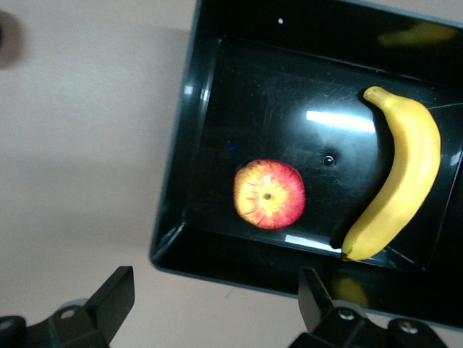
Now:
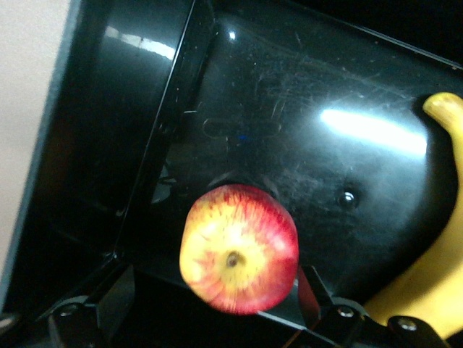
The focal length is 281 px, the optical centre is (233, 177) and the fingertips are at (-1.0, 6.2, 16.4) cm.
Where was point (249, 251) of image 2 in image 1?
[276, 189]
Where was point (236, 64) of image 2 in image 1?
[247, 87]
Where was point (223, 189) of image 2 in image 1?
[253, 161]
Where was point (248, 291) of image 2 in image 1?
[279, 213]
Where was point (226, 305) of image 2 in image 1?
[268, 223]
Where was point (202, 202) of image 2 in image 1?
[243, 169]
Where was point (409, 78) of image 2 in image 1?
[352, 81]
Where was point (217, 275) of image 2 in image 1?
[260, 206]
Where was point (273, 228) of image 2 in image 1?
[288, 173]
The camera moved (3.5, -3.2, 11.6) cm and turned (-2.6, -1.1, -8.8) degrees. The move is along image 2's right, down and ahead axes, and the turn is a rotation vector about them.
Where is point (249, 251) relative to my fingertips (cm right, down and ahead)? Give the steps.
In image 1: (276, 189)
Lens distortion: small
Corrected for the turn = (276, 189) rotated by (2.6, 1.1, 8.8) degrees = (280, 183)
Disparity in y = 183 - 251 = -68 px
Pixels from centre = 183 - 177 = 6 px
Depth = (focal length × move down - pixels from centre × move ahead) / disparity = (281 × (-3.2) - 6 × 11.6) / (-68) = (-899.2 - 69.6) / (-68) = -968.8 / (-68) = 14.2 cm
Right of the camera = (x - centre x) × depth / focal length = (249 - 233) × 14.2 / 281 = 0.8 cm
Down from the camera = (y - centre y) × depth / focal length = (251 - 177) × 14.2 / 281 = 3.7 cm
From the fingertips = (right, down, depth) - fingertips = (0.8, 3.7, 14.2) - (-1.0, 6.2, 16.4) = (1.8, -2.5, -2.2) cm
Between the fingers? no
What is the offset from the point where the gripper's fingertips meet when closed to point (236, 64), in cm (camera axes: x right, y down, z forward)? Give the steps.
In image 1: (247, 87)
Lens distortion: small
Corrected for the turn = (247, 87) rotated by (2.6, 1.1, 8.8) degrees = (267, 76)
Disparity in x = 267 - 236 = 31 px
Pixels from centre = 267 - 233 = 34 px
Depth = (focal length × move right - pixels from centre × move ahead) / disparity = (281 × 3.5 - 34 × 11.6) / 31 = (983.5 - 394.4) / 31 = 589.1 / 31 = 19.0 cm
Right of the camera = (x - centre x) × depth / focal length = (236 - 233) × 19.0 / 281 = 0.2 cm
Down from the camera = (y - centre y) × depth / focal length = (64 - 177) × 19.0 / 281 = -7.6 cm
From the fingertips = (right, down, depth) - fingertips = (0.2, -7.6, 19.0) - (-1.0, 6.2, 16.4) = (1.2, -13.8, 2.6) cm
Between the fingers? no
